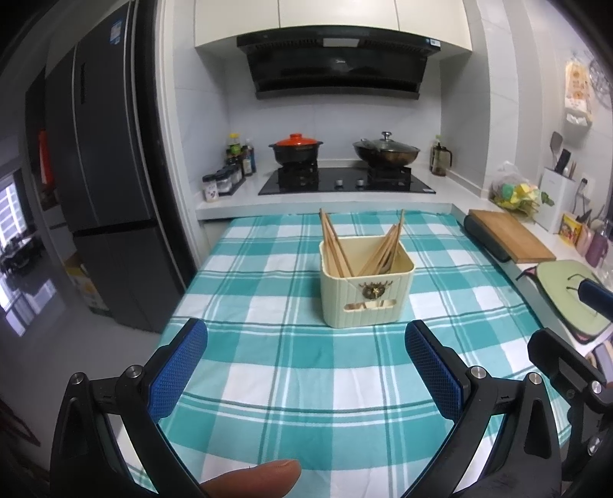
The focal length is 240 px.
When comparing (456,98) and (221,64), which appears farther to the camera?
(221,64)

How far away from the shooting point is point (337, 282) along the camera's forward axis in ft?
1.196

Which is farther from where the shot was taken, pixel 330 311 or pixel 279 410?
pixel 330 311

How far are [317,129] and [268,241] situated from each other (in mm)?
828

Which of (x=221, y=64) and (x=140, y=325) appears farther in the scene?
(x=140, y=325)

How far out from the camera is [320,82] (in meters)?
0.958

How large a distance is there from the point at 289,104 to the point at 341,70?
0.358m

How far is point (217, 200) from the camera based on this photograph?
2.983 feet

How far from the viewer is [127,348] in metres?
1.166

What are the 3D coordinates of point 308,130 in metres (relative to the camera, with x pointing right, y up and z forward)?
(0.023, 0.686, 1.196)

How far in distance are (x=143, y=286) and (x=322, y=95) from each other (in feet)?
4.578

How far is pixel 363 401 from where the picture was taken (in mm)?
297

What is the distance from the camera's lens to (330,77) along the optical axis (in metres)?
0.932

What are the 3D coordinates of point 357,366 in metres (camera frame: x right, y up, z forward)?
(0.087, -0.185, 0.354)

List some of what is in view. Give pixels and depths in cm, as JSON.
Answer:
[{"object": "tabletop", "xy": [291, 368], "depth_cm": 36.0}]

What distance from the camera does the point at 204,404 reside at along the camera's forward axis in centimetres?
29.6

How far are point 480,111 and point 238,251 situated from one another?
1167 mm

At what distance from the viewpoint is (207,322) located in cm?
44.9
